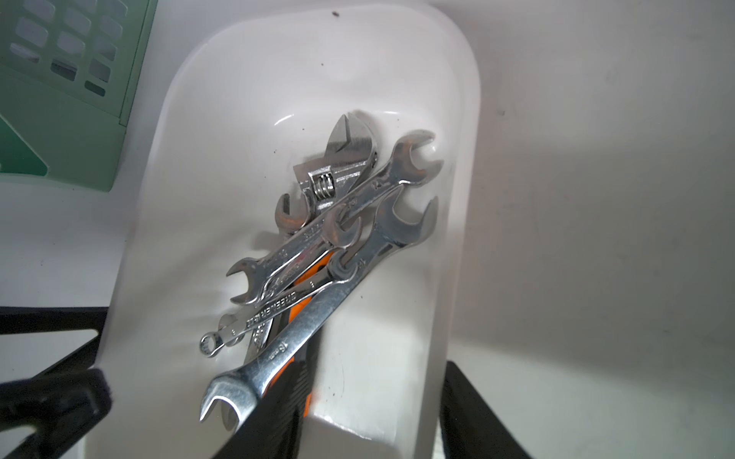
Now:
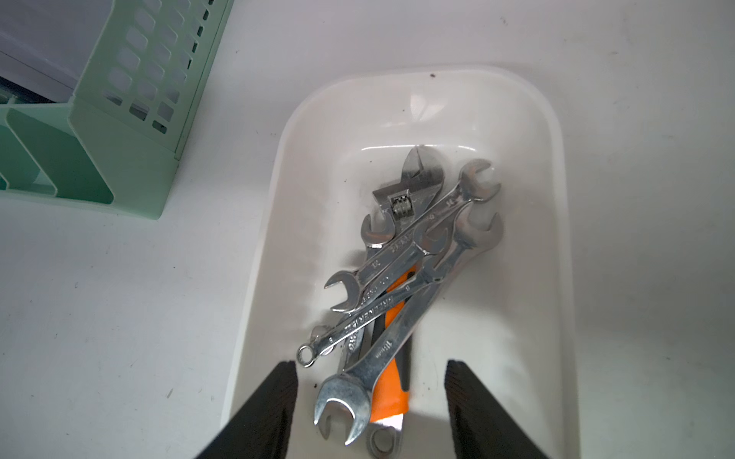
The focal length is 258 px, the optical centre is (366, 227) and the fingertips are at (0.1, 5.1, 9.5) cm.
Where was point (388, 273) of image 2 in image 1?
[296, 264]
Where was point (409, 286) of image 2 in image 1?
[314, 282]
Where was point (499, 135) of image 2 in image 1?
[437, 100]
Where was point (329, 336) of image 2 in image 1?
[232, 328]
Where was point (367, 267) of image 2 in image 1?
[273, 257]
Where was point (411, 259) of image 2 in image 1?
[322, 250]
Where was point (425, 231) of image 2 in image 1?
[338, 219]
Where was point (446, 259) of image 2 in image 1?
[360, 254]
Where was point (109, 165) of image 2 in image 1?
[36, 132]
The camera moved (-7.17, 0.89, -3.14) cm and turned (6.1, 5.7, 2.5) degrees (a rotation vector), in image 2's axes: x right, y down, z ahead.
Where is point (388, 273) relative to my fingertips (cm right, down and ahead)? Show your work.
In image 1: (296, 264)
Lens distortion: small
With the camera's turn undone = (296, 264) rotated by (-6.1, -5.7, -2.5) degrees = (268, 298)
Disparity in x = 268 - 388 = -120 px
Pixels from centre = 268 - 366 = -98 px
Depth = (focal length * move right - pixels from centre * move ahead) / disparity = (258 * (-7.17) - (-98) * (-3.14)) / (-120) = (-1849.86 - 307.72) / (-120) = -2157.58 / (-120) = 18.0 cm
Right of the camera ≈ 1.5 cm
Down from the camera ≈ 3.0 cm
Offset = (right, down, depth) - fingertips = (1.5, 3.0, 18.0) - (0.1, 5.1, 9.5) = (1.4, -2.1, 8.5) cm
Between the fingers? no
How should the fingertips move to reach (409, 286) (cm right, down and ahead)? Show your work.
In image 1: (314, 282)
Lens distortion: small
With the camera's turn undone = (314, 282) rotated by (-6.1, -5.7, -2.5) degrees = (288, 316)
Disparity in x = 288 - 409 = -121 px
Pixels from centre = 288 - 366 = -78 px
Depth = (focal length * move right - pixels from centre * move ahead) / disparity = (258 * (-7.17) - (-78) * (-3.14)) / (-121) = (-1849.86 - 244.92) / (-121) = -2094.78 / (-121) = 17.3 cm
Right of the camera ≈ 2.9 cm
Down from the camera ≈ 3.7 cm
Offset = (right, down, depth) - fingertips = (2.9, 3.7, 17.3) - (0.1, 5.1, 9.5) = (2.8, -1.4, 7.8) cm
Between the fingers? no
